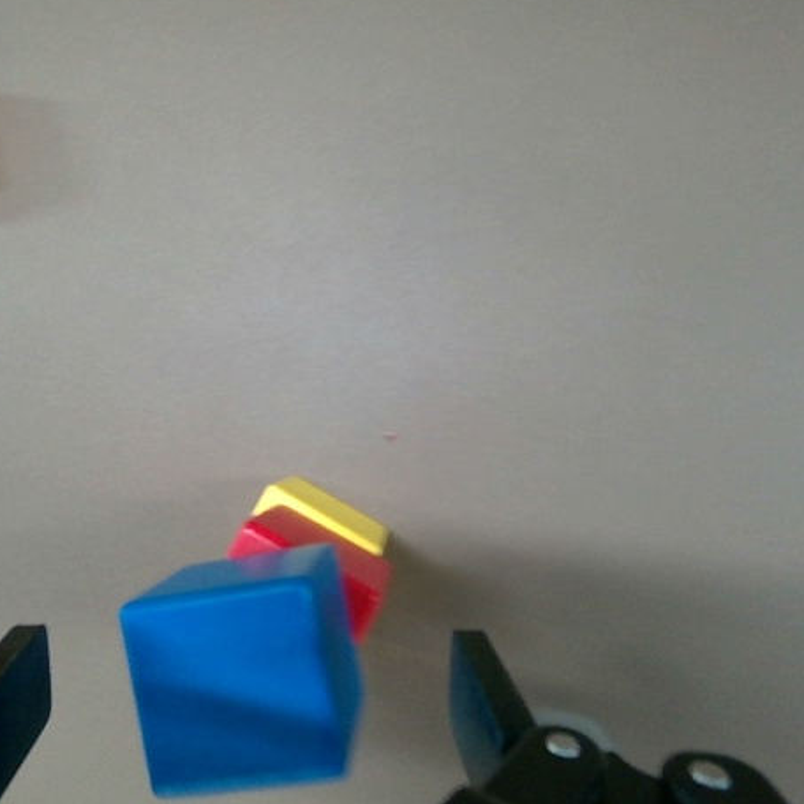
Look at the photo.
**Is the yellow cube near (325, 512) sitting left or right of the fingertips? Tell me briefly.**
Confirmed: right.

**Compute the distance along the gripper's forward axis from the finger tips to the yellow cube near (325, 512). In cm, please. Tell me briefly.**
About 11.4 centimeters along the axis.

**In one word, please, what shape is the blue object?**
Cube

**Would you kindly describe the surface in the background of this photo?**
A plain grey surface

**displacement to the blue cube near (242, 690), fingertip origin, gripper axes
In cm, please. Tell me briefly.**
That's 0.4 centimeters left, 1.0 centimeters down and 0.2 centimeters back.

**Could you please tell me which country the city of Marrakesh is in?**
Morocco

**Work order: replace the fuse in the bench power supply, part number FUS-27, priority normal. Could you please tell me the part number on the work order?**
FUS-27

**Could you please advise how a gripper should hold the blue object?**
Gently, by two opposite sides

